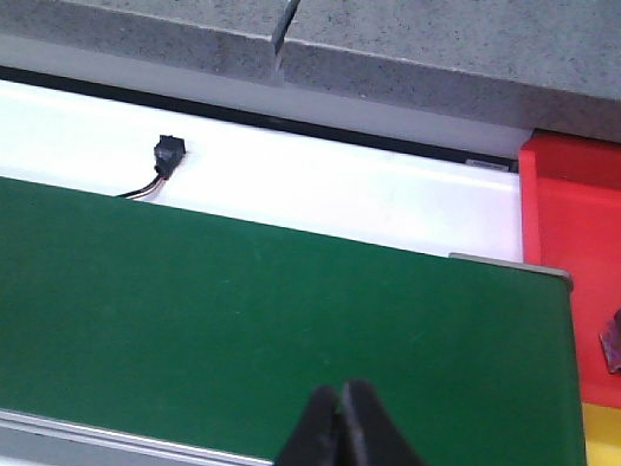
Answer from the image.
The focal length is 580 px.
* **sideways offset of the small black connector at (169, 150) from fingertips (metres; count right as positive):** -0.15
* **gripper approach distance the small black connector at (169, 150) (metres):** 0.40
